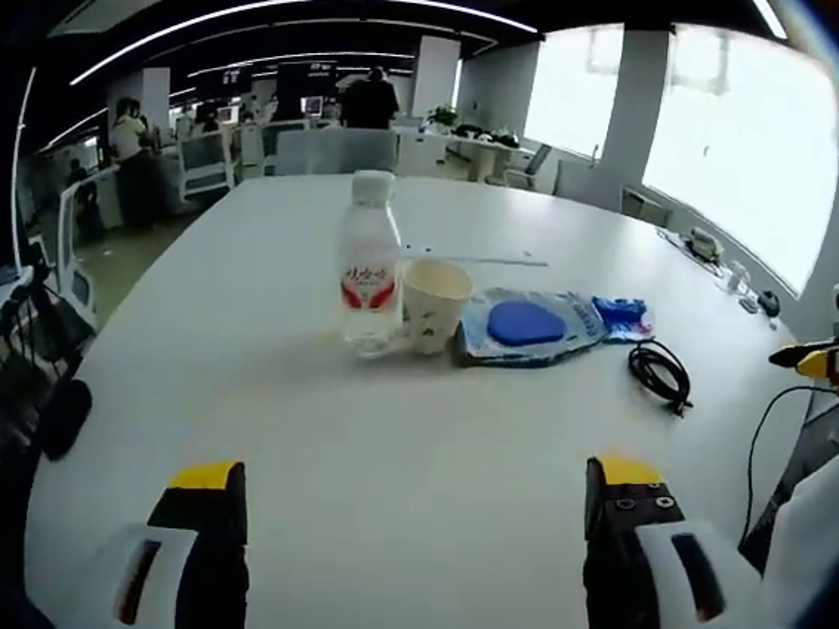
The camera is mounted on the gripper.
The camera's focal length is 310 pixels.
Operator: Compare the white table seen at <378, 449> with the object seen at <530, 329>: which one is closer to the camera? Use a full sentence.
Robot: Looking at the white table seen at <378, 449> and the object seen at <530, 329>, the camera sits closer to the white table.
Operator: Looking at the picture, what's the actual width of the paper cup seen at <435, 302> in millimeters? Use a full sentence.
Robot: The width of the paper cup seen at <435, 302> is 52 millimetres.
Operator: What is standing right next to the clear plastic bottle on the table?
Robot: A paper cup is standing right next to the bottle.
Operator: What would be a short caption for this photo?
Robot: Robot grippers at an office table
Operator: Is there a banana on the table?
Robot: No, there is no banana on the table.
